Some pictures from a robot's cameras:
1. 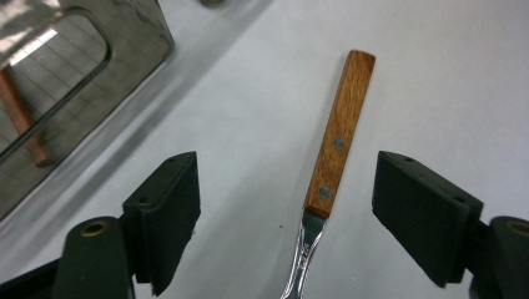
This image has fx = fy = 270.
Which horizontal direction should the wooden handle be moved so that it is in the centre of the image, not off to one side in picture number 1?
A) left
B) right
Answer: A
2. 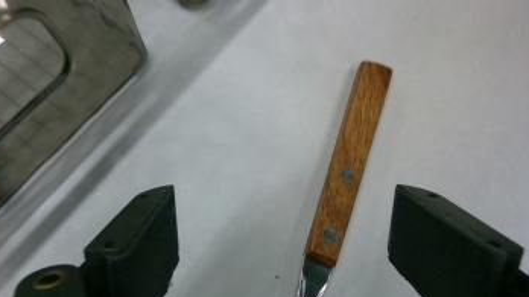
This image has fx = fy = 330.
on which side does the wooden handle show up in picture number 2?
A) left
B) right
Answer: B
